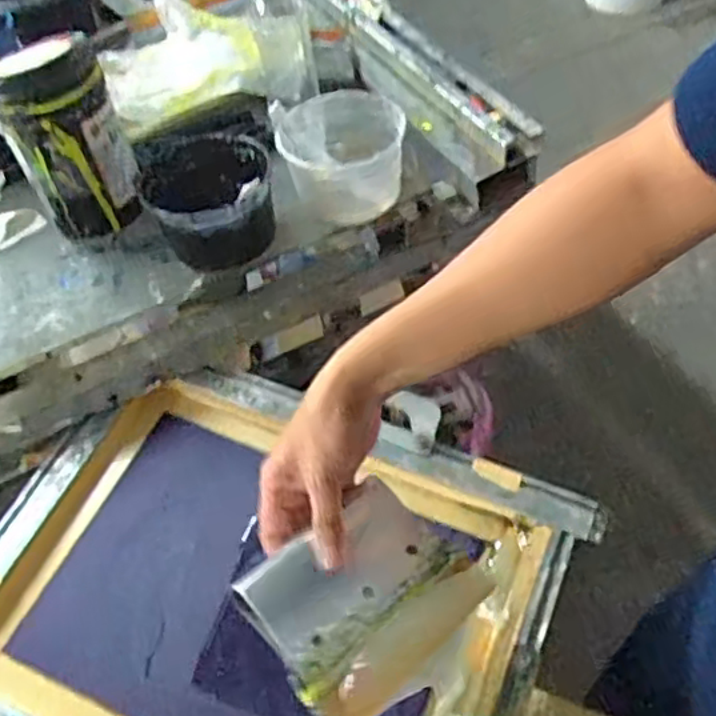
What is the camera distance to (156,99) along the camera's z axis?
0.912 meters

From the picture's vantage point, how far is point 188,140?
79.5 centimetres

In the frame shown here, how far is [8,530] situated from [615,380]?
1497 millimetres

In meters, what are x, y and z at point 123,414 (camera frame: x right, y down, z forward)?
(-0.245, 0.058, 0.794)

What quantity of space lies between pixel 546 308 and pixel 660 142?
4.84 inches

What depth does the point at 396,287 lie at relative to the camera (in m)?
0.863

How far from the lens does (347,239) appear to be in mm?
798

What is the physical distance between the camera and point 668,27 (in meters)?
2.440

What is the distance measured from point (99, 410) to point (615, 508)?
1.428 meters

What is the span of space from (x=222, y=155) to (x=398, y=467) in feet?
1.195

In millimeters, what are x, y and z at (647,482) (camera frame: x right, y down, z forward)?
(710, 304, 1833)

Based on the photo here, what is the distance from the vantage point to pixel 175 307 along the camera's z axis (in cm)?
76.5

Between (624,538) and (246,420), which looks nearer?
(246,420)

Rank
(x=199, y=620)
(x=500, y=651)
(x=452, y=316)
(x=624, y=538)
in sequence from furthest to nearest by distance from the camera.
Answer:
1. (x=624, y=538)
2. (x=199, y=620)
3. (x=500, y=651)
4. (x=452, y=316)

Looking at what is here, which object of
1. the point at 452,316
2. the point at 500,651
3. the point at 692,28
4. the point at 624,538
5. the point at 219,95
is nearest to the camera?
the point at 452,316

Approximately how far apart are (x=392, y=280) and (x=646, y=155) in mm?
453

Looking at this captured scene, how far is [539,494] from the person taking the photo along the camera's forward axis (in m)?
0.701

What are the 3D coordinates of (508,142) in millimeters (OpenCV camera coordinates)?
(158, -226, 788)

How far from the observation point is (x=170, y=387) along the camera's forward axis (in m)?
0.804

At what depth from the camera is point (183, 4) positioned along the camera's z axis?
1054 millimetres

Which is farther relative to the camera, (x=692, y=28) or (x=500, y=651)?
(x=692, y=28)

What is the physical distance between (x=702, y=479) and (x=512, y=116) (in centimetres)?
130.7

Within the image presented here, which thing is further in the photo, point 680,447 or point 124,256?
point 680,447
